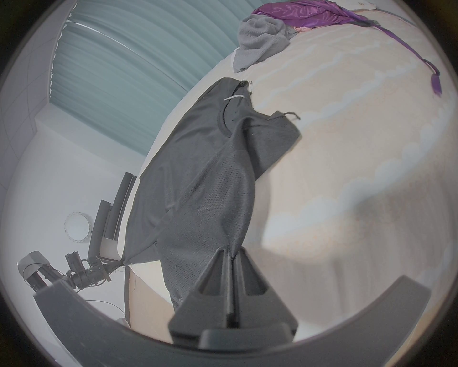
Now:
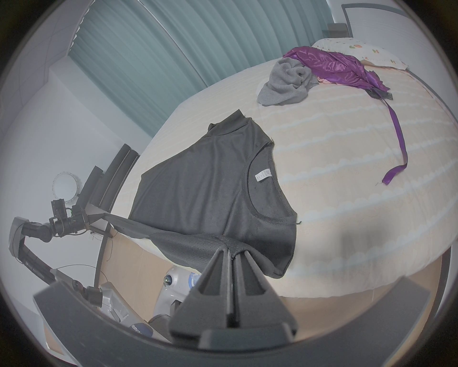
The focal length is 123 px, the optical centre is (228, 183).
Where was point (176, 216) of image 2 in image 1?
[157, 235]
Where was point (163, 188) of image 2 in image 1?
[148, 203]
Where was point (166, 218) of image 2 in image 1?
[149, 241]
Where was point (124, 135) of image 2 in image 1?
[124, 163]
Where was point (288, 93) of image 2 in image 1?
[266, 43]
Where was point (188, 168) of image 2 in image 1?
[168, 169]
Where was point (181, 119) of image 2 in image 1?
[167, 127]
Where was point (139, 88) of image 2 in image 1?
[126, 114]
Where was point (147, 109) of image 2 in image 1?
[138, 133]
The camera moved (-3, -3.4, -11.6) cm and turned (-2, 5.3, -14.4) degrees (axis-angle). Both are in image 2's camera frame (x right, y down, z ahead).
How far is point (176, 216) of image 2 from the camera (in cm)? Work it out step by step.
Match in image 1: (157, 235)
Lens distortion: too large to triangulate
Depth by eye ≈ 29.7 cm
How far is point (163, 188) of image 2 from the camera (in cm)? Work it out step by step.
Match in image 1: (148, 203)
Lens distortion: too large to triangulate
Depth by eye ≈ 40.4 cm
